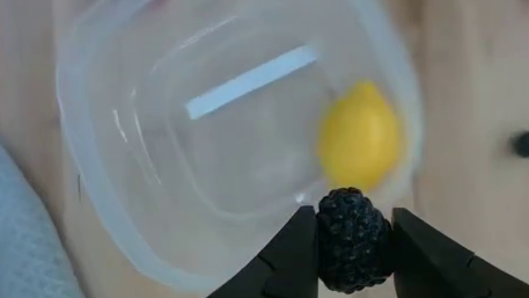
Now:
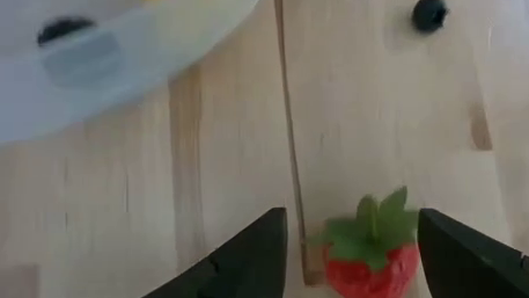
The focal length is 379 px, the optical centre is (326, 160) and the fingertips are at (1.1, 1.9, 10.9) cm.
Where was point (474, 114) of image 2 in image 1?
out of view
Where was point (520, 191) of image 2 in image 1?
out of view
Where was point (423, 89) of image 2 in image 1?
[521, 201]
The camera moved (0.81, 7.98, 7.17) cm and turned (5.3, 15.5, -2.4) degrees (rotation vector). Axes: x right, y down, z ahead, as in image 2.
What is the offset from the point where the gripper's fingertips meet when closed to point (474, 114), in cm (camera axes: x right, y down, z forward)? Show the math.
In image 1: out of view, so can't triangulate
Depth ~ 16.7 cm
Right of the camera = (x - centre x) * depth / focal length = (474 - 326) * 16.7 / 379 = 6.5 cm
Down from the camera = (y - centre y) * depth / focal length = (114 - 160) * 16.7 / 379 = -2.0 cm
Offset = (right, down, depth) - fingertips = (6.5, -2.0, 16.7) - (1.1, 1.9, 10.9) = (5.4, -3.9, 5.8) cm
Is that point where the fingertips would close? no
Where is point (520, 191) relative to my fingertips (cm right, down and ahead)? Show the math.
In image 1: out of view, so can't triangulate
Depth ~ 16.3 cm
Right of the camera = (x - centre x) * depth / focal length = (520 - 326) * 16.3 / 379 = 8.3 cm
Down from the camera = (y - centre y) * depth / focal length = (191 - 160) * 16.3 / 379 = 1.3 cm
Offset = (right, down, depth) - fingertips = (8.3, 1.3, 16.3) - (1.1, 1.9, 10.9) = (7.2, -0.6, 5.4) cm
Is that point where the fingertips would close? no
